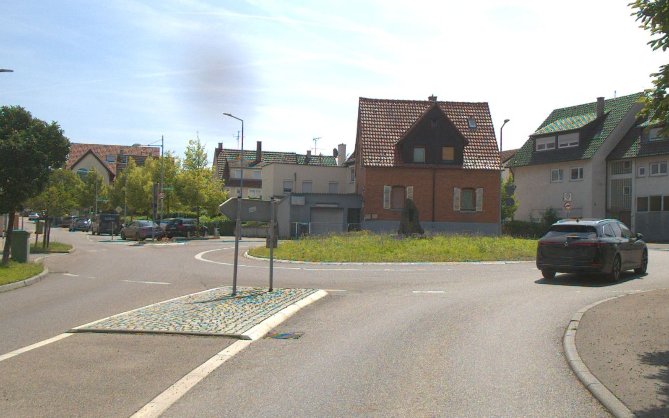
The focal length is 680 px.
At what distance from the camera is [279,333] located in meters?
9.09

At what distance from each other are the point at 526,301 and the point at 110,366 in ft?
25.1

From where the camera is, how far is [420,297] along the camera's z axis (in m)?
12.9

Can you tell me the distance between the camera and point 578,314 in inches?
379

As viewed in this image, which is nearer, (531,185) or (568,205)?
(568,205)

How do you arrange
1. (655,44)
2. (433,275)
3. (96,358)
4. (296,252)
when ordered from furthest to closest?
(296,252) > (433,275) > (655,44) > (96,358)

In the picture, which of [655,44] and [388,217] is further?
[388,217]

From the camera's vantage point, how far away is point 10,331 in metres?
9.01

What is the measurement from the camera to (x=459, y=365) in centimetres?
693

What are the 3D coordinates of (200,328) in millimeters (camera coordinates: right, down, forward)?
(-1767, 1498, 8920)

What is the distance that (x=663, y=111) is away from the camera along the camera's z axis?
8.79 metres

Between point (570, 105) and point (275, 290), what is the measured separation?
5521cm

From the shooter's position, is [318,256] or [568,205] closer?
[318,256]

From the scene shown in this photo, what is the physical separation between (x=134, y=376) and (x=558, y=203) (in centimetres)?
5411

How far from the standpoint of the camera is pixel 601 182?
176 ft

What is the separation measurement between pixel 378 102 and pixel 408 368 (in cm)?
4403

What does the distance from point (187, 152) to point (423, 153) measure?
17.9 m

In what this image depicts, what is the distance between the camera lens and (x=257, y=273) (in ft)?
62.1

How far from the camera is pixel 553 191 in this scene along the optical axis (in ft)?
187

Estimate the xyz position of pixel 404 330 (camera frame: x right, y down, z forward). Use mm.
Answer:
(942, 1555, 9090)

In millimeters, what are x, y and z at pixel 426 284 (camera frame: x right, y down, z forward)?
(2117, 1641, 15463)

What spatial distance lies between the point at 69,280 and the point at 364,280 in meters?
7.35

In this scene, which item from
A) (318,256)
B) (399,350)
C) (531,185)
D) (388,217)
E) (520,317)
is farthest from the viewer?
(531,185)
